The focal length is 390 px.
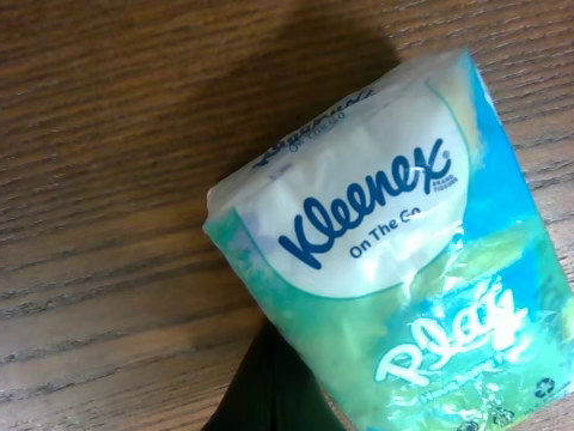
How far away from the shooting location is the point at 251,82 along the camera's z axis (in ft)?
0.267

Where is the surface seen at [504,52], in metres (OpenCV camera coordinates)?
(0.048, -0.036, 0.087)

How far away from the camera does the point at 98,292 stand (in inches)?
3.46

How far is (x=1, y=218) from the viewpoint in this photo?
8.1cm

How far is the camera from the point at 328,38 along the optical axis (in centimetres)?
8.1

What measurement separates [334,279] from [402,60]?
5.1cm

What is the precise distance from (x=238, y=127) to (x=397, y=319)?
50mm

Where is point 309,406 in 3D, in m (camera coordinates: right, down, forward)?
(0.003, 0.030, 0.061)

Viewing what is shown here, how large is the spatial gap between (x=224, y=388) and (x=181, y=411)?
1.3 centimetres

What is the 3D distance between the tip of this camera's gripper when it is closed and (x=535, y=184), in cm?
7.7

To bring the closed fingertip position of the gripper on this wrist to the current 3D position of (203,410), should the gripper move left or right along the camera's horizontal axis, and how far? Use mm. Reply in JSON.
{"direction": "left", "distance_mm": 18}

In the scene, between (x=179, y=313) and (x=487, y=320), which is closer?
(x=487, y=320)

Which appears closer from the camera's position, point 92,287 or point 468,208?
point 468,208

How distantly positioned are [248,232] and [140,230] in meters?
0.034

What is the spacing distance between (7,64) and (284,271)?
67 mm

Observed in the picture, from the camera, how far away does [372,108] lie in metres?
0.064

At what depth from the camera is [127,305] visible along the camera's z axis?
90 mm

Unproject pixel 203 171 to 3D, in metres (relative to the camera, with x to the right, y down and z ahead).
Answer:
(-0.018, -0.010, 0.084)

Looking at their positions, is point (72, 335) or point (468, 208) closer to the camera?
point (468, 208)

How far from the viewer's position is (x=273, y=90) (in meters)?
0.082

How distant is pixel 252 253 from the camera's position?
65mm

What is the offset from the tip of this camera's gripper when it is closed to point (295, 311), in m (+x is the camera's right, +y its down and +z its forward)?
(0.005, -0.017, -0.028)

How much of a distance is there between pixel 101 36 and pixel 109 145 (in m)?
0.021

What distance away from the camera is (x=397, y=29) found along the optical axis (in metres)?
0.083
